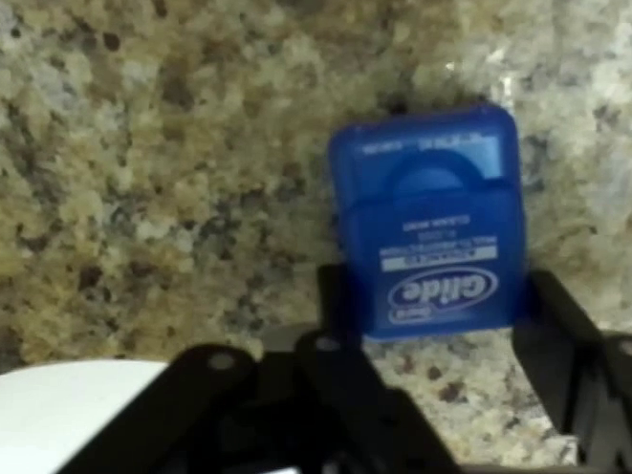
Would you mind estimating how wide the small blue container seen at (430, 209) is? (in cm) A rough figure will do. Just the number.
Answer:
4
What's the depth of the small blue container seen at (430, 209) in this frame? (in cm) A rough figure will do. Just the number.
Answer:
14
